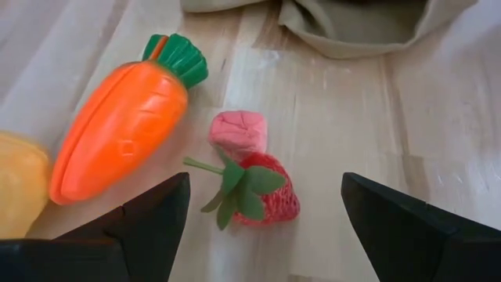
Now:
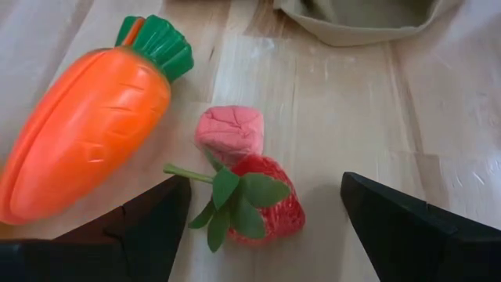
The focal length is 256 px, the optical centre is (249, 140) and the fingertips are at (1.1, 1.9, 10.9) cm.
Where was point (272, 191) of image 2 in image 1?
[271, 181]
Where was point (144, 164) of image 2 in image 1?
[165, 158]
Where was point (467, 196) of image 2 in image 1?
[447, 192]
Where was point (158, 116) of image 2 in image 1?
[177, 118]
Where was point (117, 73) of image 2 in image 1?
[144, 82]
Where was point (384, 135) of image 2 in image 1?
[375, 138]
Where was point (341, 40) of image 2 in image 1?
[338, 53]
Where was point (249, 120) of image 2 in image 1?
[254, 123]
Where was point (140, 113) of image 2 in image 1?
[163, 115]
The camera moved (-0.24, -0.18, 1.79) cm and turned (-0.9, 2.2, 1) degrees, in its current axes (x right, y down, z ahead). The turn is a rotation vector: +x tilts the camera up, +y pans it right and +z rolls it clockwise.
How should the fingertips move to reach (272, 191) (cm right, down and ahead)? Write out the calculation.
Match in image 1: (271, 181)
Lens distortion: small
Corrected for the turn = (271, 181) rotated by (0.9, -2.2, -1) degrees = (262, 176)
Parallax in y = 176 - 191 = -15 px
Pixels from centre = 176 - 140 = 36 px
Depth = (focal length · move down - pixels from centre · move ahead) / parallax = (256 · (-0.18) - 36 · 1.79) / (-15) = (-46.08 - 64.44) / (-15) = -110.52 / (-15) = 7.4 cm
Right of the camera = (x - centre x) · depth / focal length = (272 - 249) · 7.4 / 256 = 0.7 cm
Down from the camera = (y - centre y) · depth / focal length = (191 - 140) · 7.4 / 256 = 1.5 cm
Offset = (right, down, depth) - fingertips = (0.7, 1.5, 7.4) - (1.1, 1.9, 10.9) = (-0.4, -0.4, -3.5) cm
Between the fingers? maybe
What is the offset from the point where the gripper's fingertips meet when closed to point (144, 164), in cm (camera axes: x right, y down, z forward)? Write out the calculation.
Match in image 1: (165, 158)
Lens distortion: small
Corrected for the turn = (165, 158) rotated by (0.9, -2.2, -1) degrees = (154, 156)
Parallax in x = 154 - 144 = 10 px
Pixels from centre = 154 - 249 = -95 px
Depth = (focal length · move right - pixels from centre · move ahead) / parallax = (256 · (-0.24) - (-95) · 1.79) / 10 = (-61.44 - (-170.05)) / 10 = 108.61 / 10 = 10.9 cm
Right of the camera = (x - centre x) · depth / focal length = (144 - 249) · 10.9 / 256 = -4.5 cm
Down from the camera = (y - centre y) · depth / focal length = (164 - 140) · 10.9 / 256 = 1.0 cm
Offset = (right, down, depth) - fingertips = (-4.5, 1.0, 10.9) - (1.1, 1.9, 10.9) = (-5.6, -0.9, 0.0) cm
Between the fingers? no
